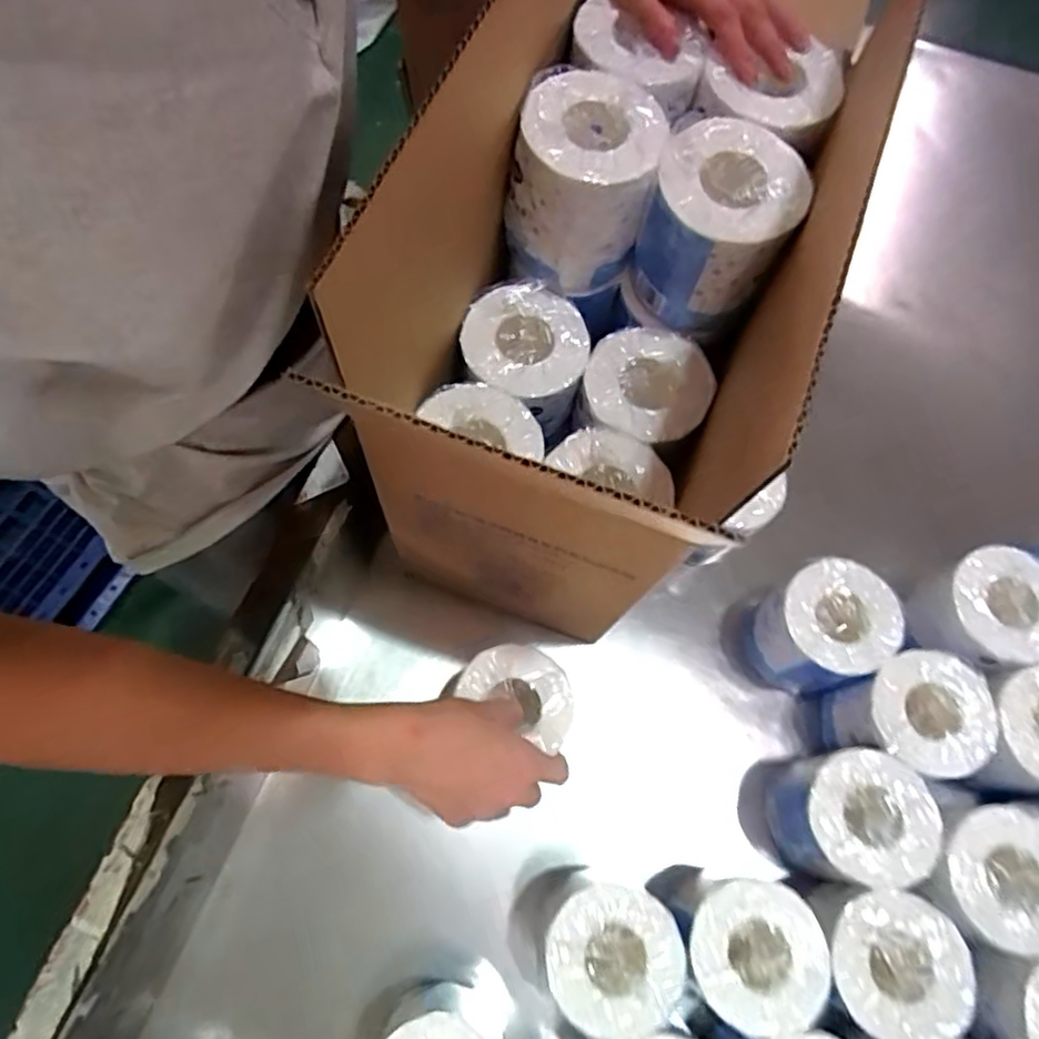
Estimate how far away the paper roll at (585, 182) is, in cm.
49.9
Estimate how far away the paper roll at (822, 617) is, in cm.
62.4
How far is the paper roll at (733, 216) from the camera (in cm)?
49.2
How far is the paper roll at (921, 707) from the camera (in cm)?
60.2
